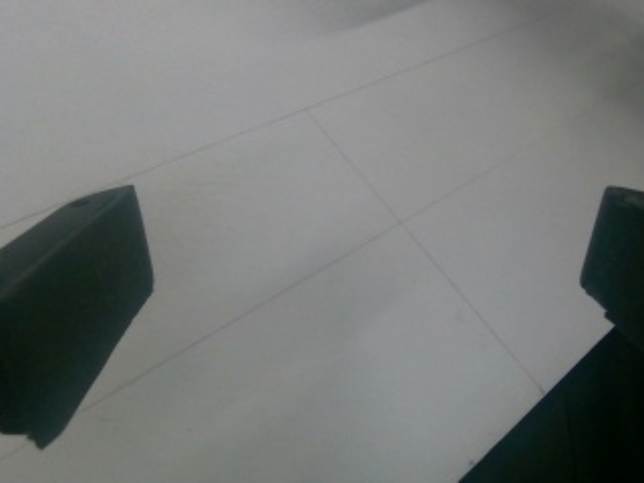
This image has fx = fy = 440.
depth reading for the point at 447,228 (millimeters) = 238
the point at 141,389 observed depth (millimeters) = 178
nearer item, the point at 642,208 vs the point at 312,236 = point at 642,208
the point at 642,208 ↔ the point at 447,228 distance (millimeters) = 167
camera depth of the point at 200,155 (millimeters) = 238
